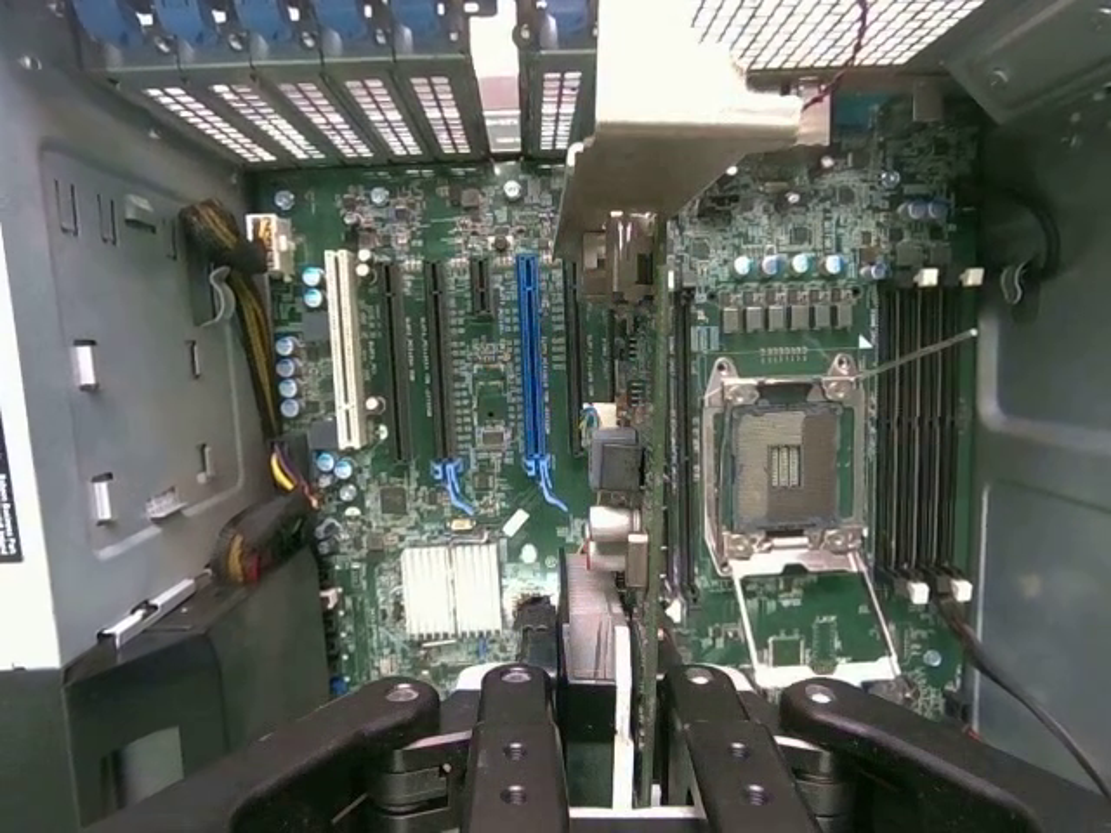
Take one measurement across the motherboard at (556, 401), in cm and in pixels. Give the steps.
Actual size ≈ 31.6 cm
Edge pixels: (283, 399), (970, 406)
Size in the image = sqrt((970 - 283)^2 + (406 - 399)^2) = 687 px
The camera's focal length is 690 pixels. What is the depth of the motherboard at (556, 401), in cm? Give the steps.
Depth = focal length * actual size / size in the image = 690 * 31.6 / 687 = 31.7 cm
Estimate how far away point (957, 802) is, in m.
0.08
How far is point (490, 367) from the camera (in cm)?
31.0
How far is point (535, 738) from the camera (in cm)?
8.8
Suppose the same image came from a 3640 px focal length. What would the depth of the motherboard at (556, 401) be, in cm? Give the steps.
Depth = focal length * actual size / size in the image = 3640 * 31.6 / 687 = 167.4 cm
